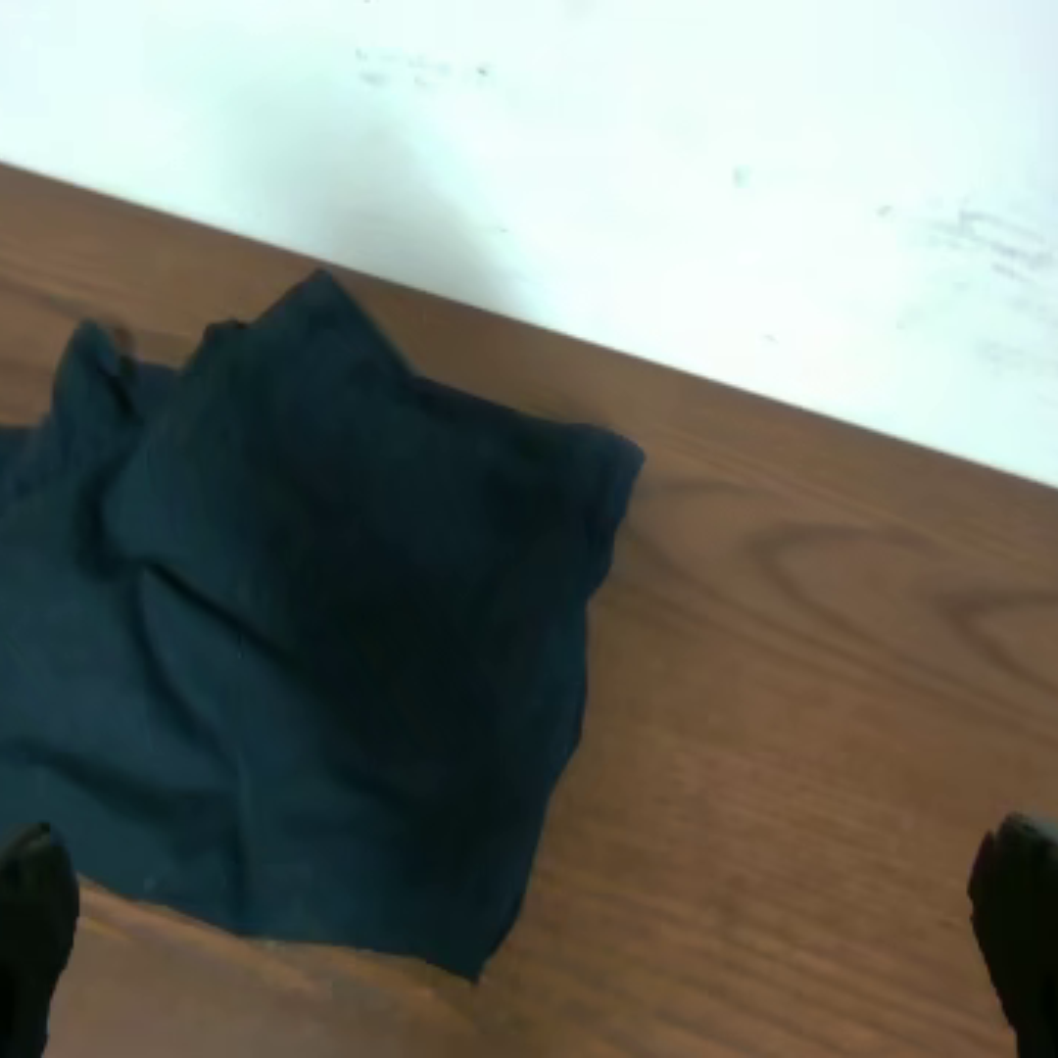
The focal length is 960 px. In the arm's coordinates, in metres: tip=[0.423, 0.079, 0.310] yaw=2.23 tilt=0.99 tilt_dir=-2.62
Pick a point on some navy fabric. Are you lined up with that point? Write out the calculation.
Navy fabric: pixel (216, 648)
Where the gripper would land if lowered straight down: (345, 1014)
Offset right in the image: about -0.067 m
Offset up in the image: about 0.126 m
Image right, in the arm's axes = (cos(yaw), sin(yaw)) = (cos(2.23), sin(2.23)) = (-0.612, 0.790)
Image up, in the arm's axes = (-sin(yaw), cos(yaw)) = (-0.790, -0.612)
Move = offset right * image right + offset up * image up = -0.067 * (-0.612, 0.790) + 0.126 * (-0.790, -0.612) = (-0.059, -0.130) m
New position = tip + move = (0.423, 0.079) + (-0.059, -0.130) = (0.364, -0.051) m
Distance to move = sqrt((-0.059)^2 + (-0.130)^2) = 0.143 m
Lined up (within 0.02 m)? 0.143 >= 0.02, so no
